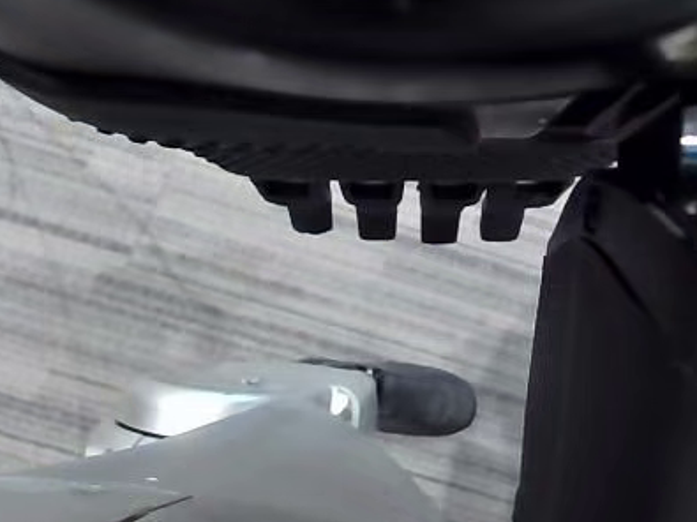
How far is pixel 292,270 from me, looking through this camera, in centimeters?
Approx. 59.4cm
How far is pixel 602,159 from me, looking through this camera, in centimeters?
Approx. 6.3cm
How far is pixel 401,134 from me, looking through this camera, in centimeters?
Approx. 6.3cm
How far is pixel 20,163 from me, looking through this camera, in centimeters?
Approx. 63.2cm
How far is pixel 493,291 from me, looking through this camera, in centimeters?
Approx. 58.1cm
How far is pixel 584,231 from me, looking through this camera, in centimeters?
Approx. 6.1cm
